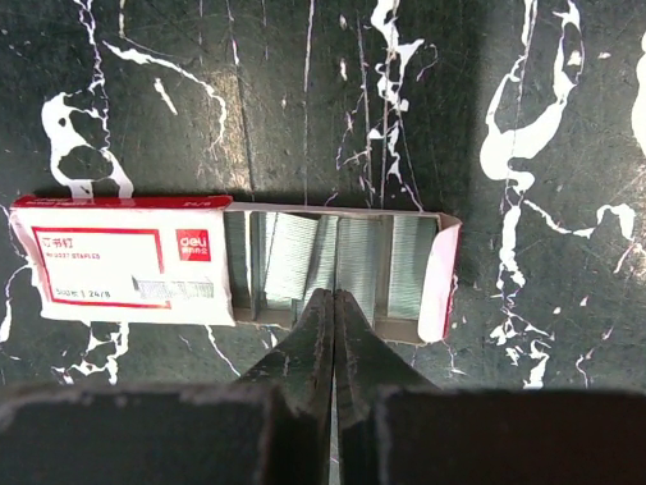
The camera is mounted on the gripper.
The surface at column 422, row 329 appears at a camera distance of 15.0 centimeters.
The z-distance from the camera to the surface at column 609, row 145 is 13.3 centimeters.
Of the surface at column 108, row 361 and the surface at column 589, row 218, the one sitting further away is the surface at column 108, row 361.
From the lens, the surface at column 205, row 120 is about 14.7 centimeters away.
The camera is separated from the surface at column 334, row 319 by 11.8 centimeters.
